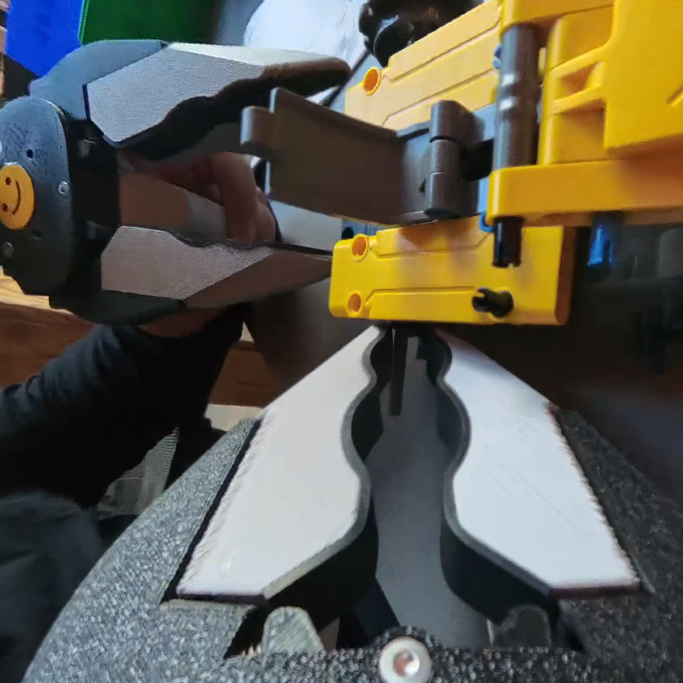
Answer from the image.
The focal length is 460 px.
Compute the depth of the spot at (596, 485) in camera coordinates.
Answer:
7.2 centimetres
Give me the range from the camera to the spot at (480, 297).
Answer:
9.4 centimetres
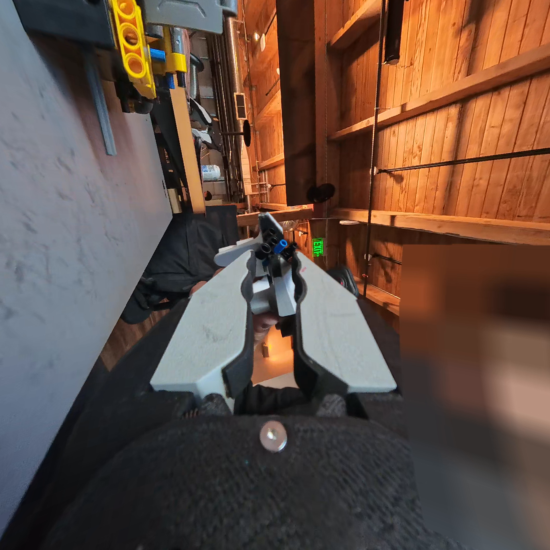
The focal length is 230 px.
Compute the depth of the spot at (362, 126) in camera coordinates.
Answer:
320.4 centimetres
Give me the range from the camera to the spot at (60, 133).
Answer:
8.1 centimetres
